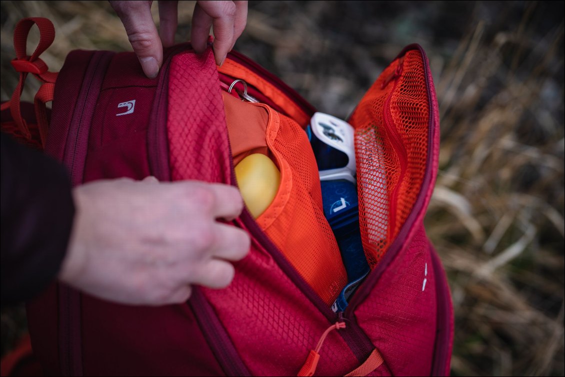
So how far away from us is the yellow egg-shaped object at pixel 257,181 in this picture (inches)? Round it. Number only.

14

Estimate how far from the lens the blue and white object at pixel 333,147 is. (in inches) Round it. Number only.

17

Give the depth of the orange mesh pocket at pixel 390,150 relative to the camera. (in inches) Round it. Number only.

16

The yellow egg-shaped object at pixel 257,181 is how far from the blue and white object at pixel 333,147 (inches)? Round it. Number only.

4

